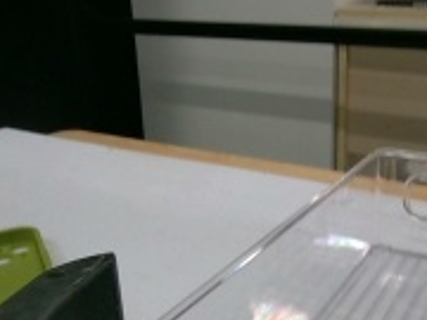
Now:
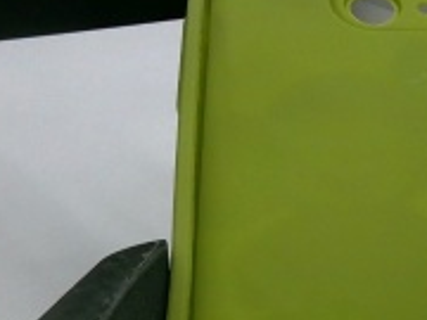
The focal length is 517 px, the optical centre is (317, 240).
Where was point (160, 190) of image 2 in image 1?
out of view
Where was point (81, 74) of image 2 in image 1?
out of view
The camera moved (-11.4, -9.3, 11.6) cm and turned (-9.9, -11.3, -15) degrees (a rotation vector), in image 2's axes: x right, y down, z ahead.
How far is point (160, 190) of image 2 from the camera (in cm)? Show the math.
In image 1: out of view, so can't triangulate
Estimated depth ~ 28.4 cm
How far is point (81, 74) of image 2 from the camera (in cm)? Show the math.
In image 1: out of view, so can't triangulate
Estimated depth ~ 39.7 cm
